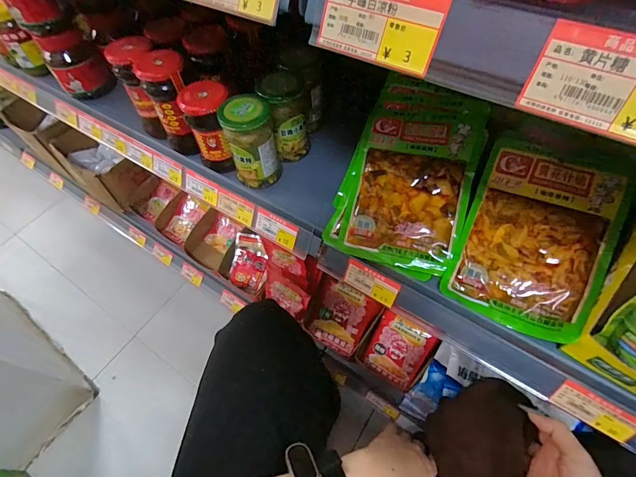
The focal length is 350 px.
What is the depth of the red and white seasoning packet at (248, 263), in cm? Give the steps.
Edge pixels: (256, 234), (245, 291)
Real size ≈ 13.3 cm
Apparent size = √((256 − 245)² + (291 − 234)²) = 58 px
Distance = focal length × real size ÷ apparent size = 350 × 13.3 ÷ 58 = 80.3 cm
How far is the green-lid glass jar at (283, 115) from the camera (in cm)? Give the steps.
Edge pixels: (272, 71), (303, 157)
Real size ≈ 12.7 cm
Apparent size = √((303 − 272)² + (157 − 71)²) = 91 px
Distance = focal length × real size ÷ apparent size = 350 × 12.7 ÷ 91 = 48.8 cm
